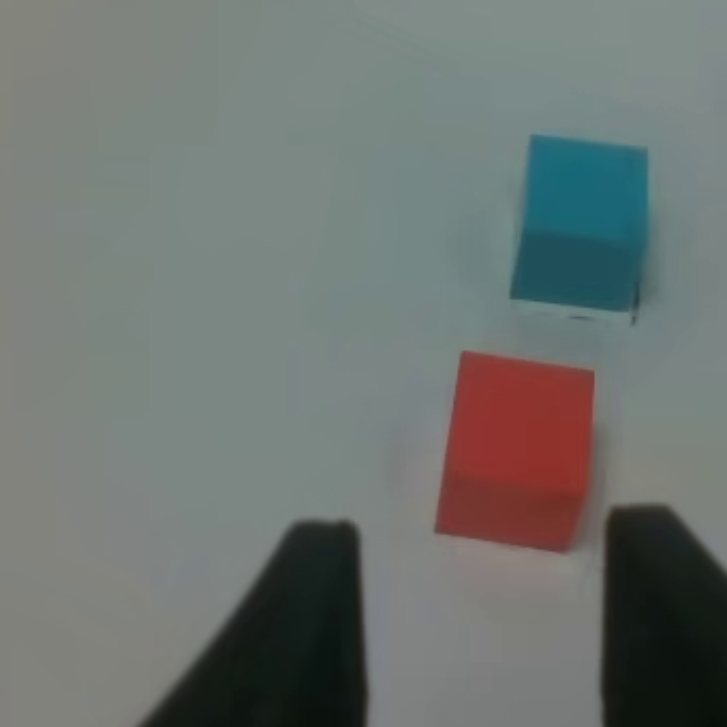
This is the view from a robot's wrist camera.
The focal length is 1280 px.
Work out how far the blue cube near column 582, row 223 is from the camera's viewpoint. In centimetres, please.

Looking through the camera, the blue cube near column 582, row 223 is about 40.1 centimeters away.

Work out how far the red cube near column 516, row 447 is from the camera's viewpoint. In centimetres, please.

Looking through the camera, the red cube near column 516, row 447 is about 34.6 centimeters away.

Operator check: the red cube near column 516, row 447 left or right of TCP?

Compared with the jaws, the red cube near column 516, row 447 is off to the right.

